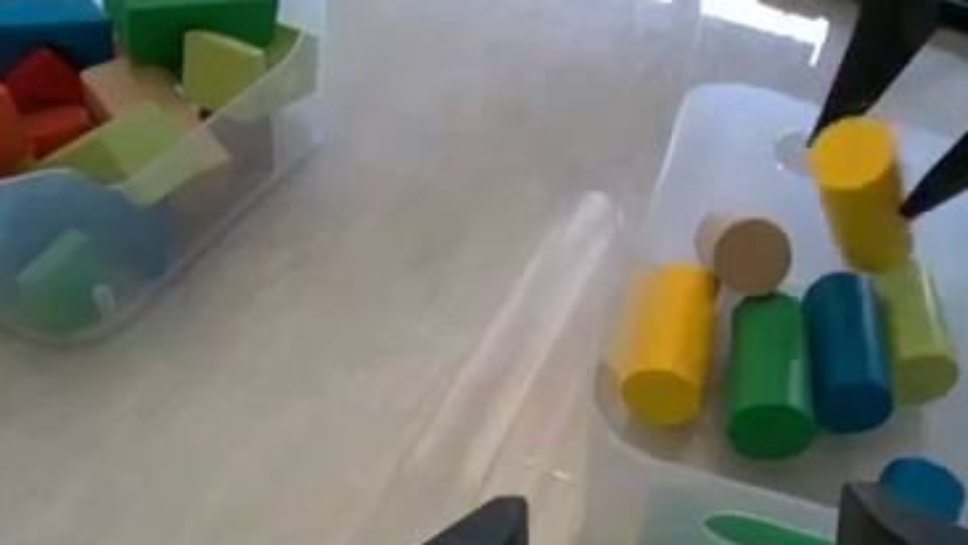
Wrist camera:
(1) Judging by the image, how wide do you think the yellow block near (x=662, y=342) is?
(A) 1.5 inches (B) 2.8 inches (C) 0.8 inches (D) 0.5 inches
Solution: A
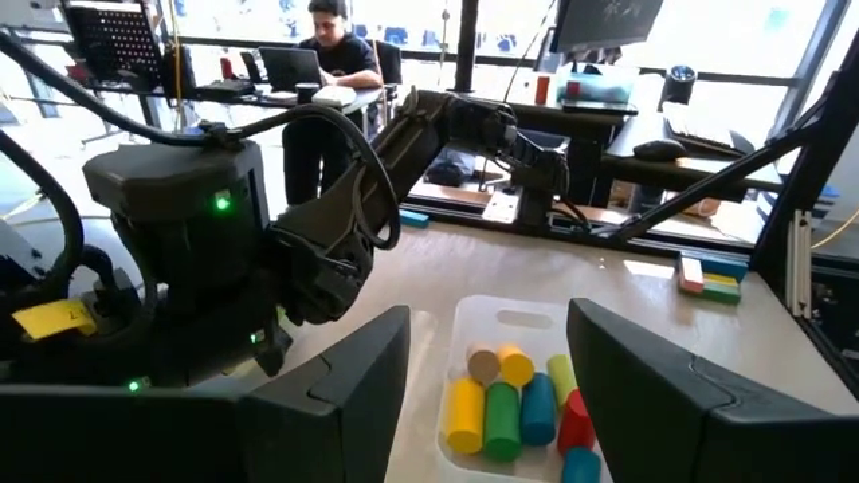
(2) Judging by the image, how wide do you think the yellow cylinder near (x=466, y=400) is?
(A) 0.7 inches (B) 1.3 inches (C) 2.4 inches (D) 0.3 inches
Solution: B
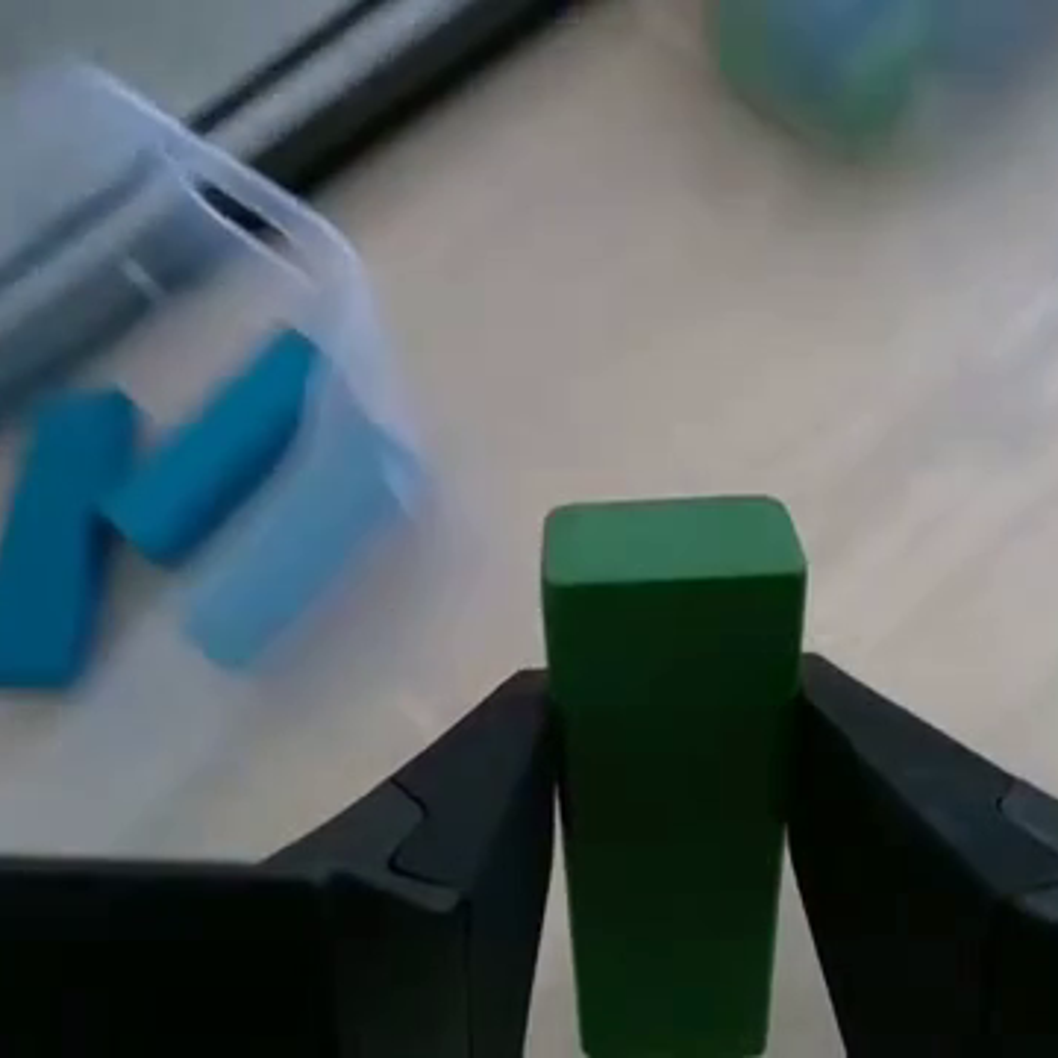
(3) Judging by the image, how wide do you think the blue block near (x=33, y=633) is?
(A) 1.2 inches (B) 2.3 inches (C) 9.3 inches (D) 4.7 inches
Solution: A
